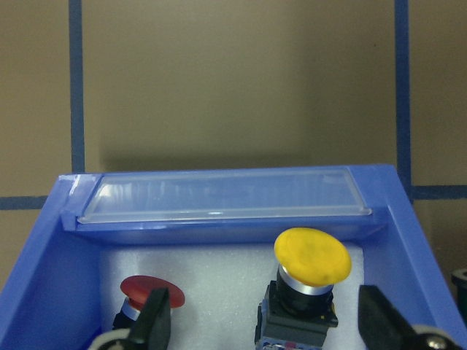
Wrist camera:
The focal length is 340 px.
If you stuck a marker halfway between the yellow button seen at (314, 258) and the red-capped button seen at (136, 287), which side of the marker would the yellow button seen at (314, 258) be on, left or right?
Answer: right
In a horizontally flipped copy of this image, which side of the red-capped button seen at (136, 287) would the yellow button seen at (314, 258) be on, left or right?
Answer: left
